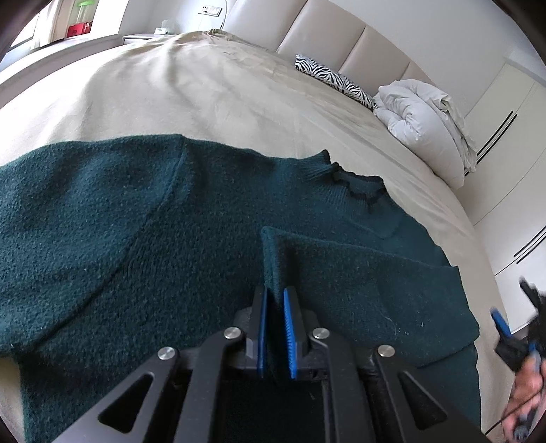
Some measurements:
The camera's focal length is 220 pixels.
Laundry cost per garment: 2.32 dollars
What is the distance between the rolled white duvet at <426, 122> and the beige bed at <201, 91>, measured point to point? Measure in metres. Just the number.
1.015

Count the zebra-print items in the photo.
There is one zebra-print item.

what is distance of the rolled white duvet at <426, 122> to the camera
Measure in metres. Just the number.
0.758

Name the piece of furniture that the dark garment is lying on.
A bed

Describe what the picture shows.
A dark knit garment with one sleeve folded across it lies on a beige bed in front of a gripper, with a white duvet and a zebra-print item farther back.

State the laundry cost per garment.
2.32 dollars

Checking: how far is the dark green knit sweater at <130, 232> from the zebra-print pillow at <334, 79>? Measure in metres. Just the number.
1.389

